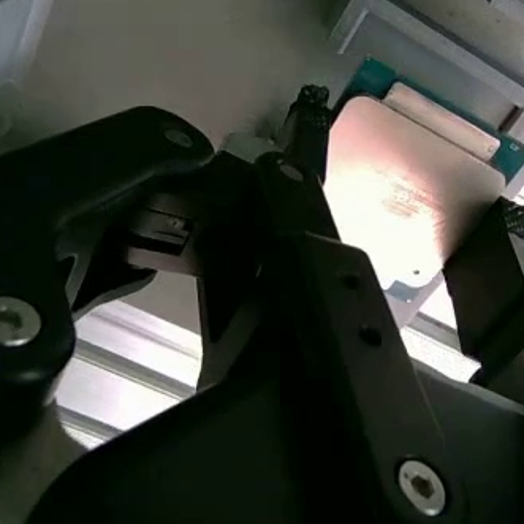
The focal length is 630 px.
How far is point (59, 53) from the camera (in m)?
0.172
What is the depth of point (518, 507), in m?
0.073
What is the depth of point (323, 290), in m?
0.081
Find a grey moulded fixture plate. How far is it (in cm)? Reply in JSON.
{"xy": [375, 27], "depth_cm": 15.6}
